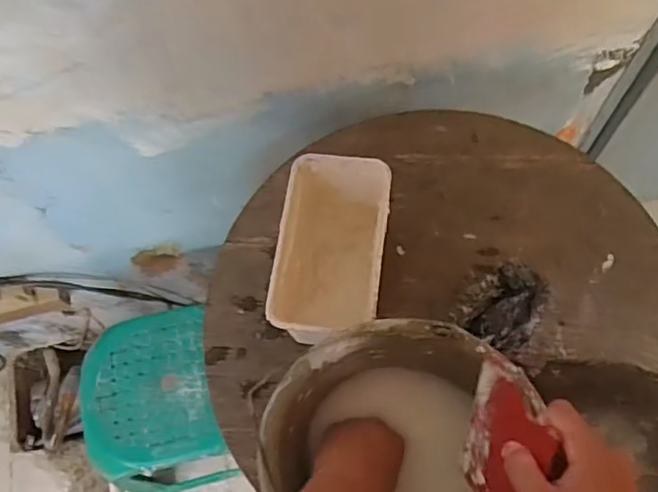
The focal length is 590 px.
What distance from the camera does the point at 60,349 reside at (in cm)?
152.6

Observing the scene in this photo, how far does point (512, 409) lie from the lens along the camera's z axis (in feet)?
1.55

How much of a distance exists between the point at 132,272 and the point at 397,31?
0.74 metres

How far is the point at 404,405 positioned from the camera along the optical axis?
2.079ft

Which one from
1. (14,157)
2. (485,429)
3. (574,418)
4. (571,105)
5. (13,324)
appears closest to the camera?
(574,418)

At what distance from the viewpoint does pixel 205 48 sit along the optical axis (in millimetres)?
679

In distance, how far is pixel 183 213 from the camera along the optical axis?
3.509 ft

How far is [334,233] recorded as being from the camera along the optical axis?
732 millimetres

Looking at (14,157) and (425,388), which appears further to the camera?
(14,157)

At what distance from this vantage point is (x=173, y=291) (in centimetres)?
128.7

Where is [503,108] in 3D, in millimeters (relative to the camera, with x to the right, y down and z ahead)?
(280, -221, 953)

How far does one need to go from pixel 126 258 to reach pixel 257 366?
543 mm

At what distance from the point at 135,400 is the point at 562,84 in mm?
857

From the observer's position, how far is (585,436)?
1.376 feet

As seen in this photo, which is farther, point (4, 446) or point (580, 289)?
point (4, 446)

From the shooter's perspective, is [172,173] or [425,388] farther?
[172,173]

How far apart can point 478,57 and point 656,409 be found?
1.688 ft

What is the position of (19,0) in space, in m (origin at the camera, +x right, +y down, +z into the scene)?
(-0.298, -0.237, 0.572)

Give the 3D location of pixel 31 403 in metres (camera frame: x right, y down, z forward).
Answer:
(-0.712, 0.377, 1.421)

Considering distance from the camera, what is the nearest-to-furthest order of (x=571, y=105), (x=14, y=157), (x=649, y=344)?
(x=649, y=344), (x=14, y=157), (x=571, y=105)

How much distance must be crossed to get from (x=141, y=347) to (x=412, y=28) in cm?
66.9

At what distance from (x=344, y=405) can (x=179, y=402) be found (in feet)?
1.46

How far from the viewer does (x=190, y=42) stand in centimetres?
66.2
